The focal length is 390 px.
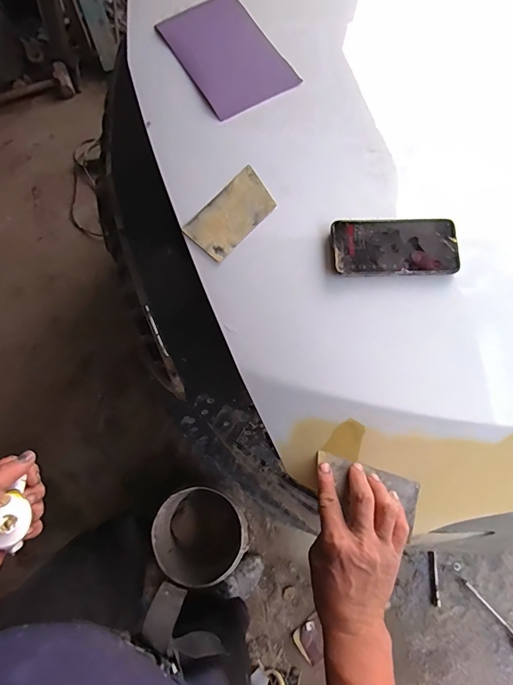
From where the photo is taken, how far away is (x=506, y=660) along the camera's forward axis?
118.8 cm

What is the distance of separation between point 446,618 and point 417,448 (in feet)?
3.754

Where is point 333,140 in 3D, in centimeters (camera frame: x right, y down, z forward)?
(10.8, -28.2, 55.7)

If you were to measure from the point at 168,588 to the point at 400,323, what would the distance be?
43.2cm

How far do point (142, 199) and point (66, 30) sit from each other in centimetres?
205.5

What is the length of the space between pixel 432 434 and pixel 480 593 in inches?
45.80

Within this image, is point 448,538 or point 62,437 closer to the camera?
point 448,538

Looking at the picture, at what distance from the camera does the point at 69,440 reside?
1516mm

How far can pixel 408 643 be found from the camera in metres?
1.213

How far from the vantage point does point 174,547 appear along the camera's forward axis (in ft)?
3.959

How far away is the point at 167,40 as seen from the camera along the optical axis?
0.632 m

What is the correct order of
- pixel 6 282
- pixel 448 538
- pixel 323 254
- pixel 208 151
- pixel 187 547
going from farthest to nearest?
pixel 6 282, pixel 187 547, pixel 448 538, pixel 208 151, pixel 323 254

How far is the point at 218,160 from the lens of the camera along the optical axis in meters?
0.563

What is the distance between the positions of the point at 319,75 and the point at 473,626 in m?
1.578

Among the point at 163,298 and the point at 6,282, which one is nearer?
the point at 163,298

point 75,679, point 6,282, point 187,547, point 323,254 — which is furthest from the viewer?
point 6,282

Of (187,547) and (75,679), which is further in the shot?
(187,547)

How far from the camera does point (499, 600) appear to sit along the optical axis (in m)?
1.242

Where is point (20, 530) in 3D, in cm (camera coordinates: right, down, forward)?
(-24.4, 19.5, 40.8)

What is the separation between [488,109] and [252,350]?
2.100ft

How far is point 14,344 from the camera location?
159.7cm

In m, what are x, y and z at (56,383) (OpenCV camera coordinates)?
(-0.790, 0.164, 1.574)

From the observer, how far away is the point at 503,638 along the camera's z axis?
120.7 cm
